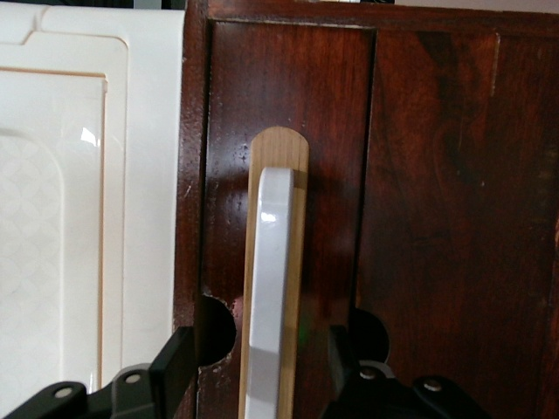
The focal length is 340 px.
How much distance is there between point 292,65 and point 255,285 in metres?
0.106

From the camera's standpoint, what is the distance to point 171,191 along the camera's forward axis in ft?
0.576

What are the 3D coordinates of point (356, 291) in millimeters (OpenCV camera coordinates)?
(38, 39, 174)

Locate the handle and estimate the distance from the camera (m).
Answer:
(271, 262), 0.143 m

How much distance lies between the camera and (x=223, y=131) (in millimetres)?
169

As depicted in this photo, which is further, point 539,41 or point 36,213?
point 36,213

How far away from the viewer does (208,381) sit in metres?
0.184

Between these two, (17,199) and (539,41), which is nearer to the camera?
(539,41)

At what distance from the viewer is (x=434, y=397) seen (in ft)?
0.319

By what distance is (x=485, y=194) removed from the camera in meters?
0.166

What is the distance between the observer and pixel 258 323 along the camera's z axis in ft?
0.482

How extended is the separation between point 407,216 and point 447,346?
72 millimetres

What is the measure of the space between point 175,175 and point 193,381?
11.2cm

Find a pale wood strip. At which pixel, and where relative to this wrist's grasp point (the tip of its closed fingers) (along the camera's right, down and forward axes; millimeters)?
[279,147], offset (11, -85, 1)

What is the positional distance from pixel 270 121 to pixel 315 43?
43mm

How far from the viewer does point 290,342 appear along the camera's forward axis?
0.549ft

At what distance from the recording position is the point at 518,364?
17.5cm

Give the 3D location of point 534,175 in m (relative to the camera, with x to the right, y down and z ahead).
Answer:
(0.124, -0.019, 0.164)
